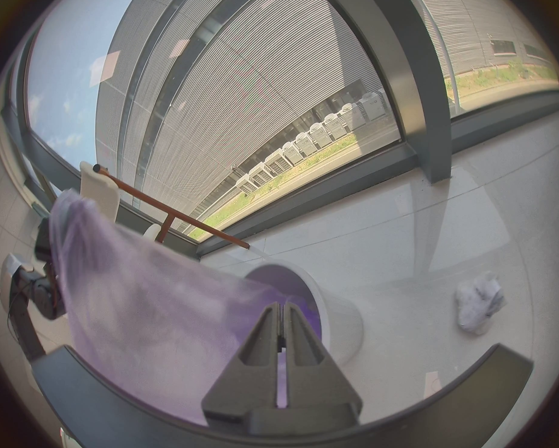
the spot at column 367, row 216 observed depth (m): 0.42
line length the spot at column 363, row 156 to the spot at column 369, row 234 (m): 0.26
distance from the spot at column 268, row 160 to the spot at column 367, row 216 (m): 0.39
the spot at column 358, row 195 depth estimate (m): 0.47
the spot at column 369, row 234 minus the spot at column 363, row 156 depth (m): -0.06
